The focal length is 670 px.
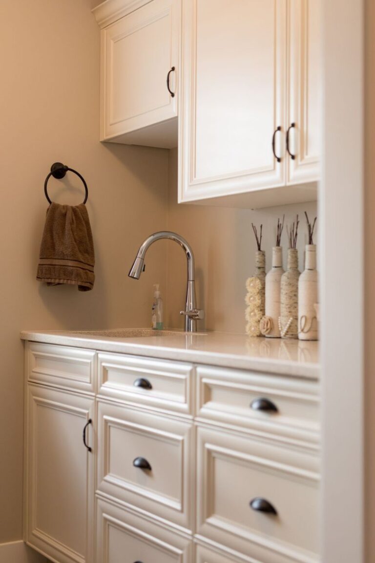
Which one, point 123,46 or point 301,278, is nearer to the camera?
point 301,278

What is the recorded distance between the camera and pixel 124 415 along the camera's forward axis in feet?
6.86

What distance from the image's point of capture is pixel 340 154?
3.96 ft

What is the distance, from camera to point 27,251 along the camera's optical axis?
2695 mm

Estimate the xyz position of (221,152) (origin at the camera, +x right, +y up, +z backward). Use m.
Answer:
(0.11, 0.42, -2.18)

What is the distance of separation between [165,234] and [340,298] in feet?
5.11

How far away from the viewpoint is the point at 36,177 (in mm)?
2723

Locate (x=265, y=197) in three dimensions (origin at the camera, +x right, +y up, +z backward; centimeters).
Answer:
(26, 28, -222)

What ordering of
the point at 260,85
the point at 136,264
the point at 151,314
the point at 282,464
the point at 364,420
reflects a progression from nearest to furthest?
1. the point at 364,420
2. the point at 282,464
3. the point at 260,85
4. the point at 136,264
5. the point at 151,314

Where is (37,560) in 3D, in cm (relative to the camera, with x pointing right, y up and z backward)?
(-61, -113, -271)

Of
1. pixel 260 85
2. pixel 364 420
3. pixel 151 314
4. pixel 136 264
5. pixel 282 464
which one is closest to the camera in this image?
pixel 364 420

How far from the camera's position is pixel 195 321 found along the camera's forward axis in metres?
2.72

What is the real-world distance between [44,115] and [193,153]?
0.80 meters

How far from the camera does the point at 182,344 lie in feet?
6.66

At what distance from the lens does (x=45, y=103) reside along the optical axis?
2756 millimetres

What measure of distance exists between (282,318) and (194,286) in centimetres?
57

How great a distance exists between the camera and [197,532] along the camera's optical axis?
1757 millimetres

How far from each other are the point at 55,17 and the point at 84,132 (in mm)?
480

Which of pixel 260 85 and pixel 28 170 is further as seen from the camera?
pixel 28 170

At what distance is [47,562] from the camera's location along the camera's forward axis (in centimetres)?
274

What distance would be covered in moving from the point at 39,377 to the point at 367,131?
1.78 meters

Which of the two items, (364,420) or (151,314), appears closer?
(364,420)

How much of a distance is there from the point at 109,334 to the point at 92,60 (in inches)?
46.2
